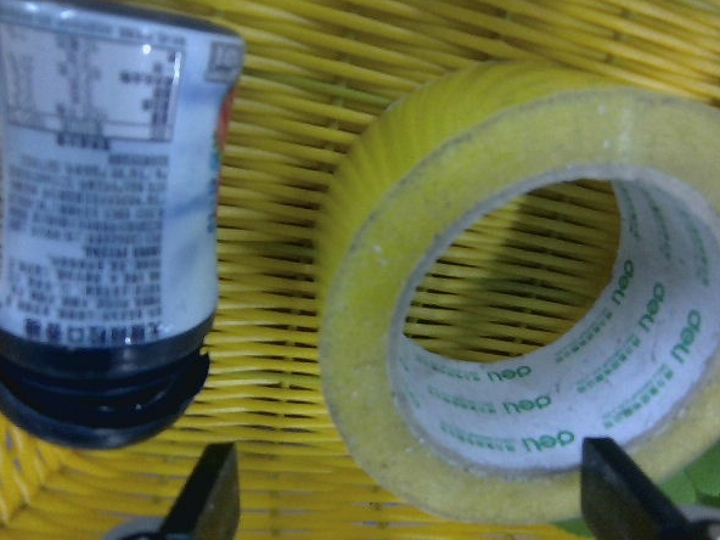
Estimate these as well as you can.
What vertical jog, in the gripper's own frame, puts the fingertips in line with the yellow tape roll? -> 6.3 cm up
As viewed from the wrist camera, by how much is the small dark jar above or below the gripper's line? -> 7.3 cm up
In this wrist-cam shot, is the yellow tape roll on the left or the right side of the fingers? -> Left
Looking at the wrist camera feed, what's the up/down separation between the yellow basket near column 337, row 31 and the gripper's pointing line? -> 11.4 cm up
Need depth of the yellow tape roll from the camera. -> 11.0 cm
